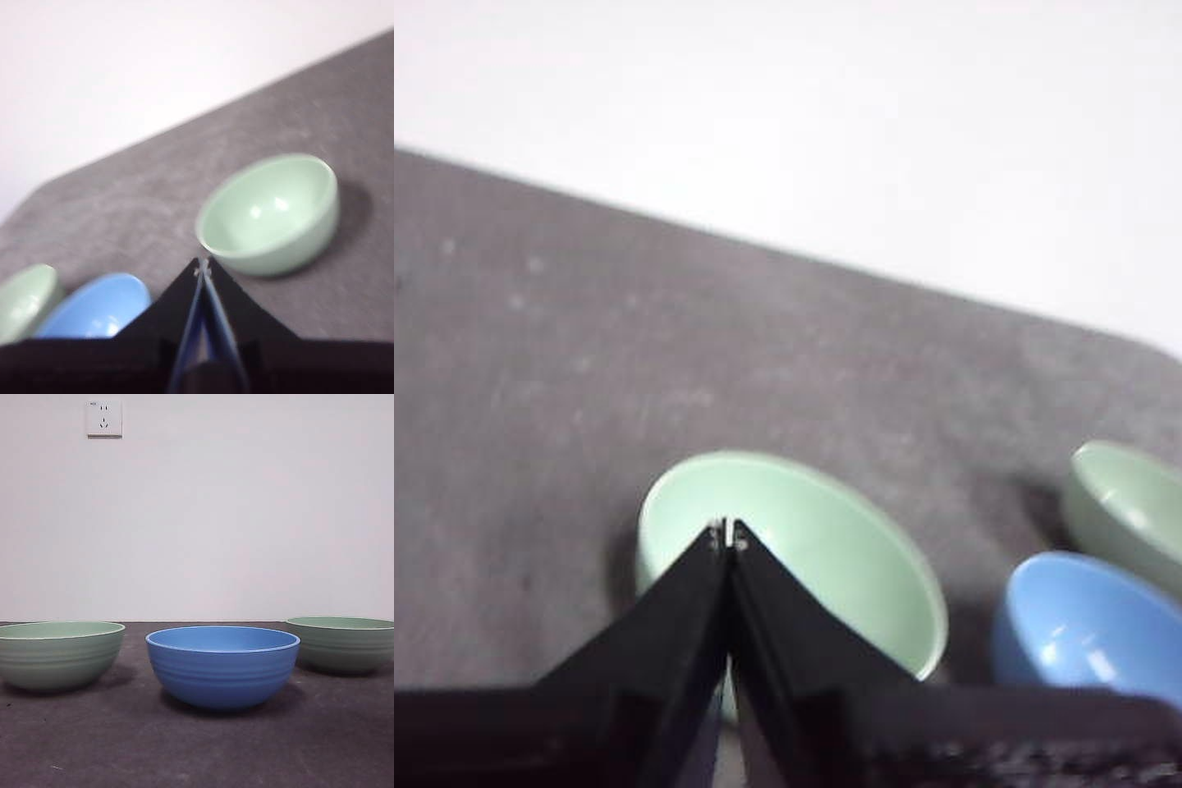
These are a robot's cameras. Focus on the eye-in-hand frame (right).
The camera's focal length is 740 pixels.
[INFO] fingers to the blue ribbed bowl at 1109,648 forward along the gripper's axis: 223mm
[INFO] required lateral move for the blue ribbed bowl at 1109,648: Right
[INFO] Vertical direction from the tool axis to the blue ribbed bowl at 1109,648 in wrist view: Down
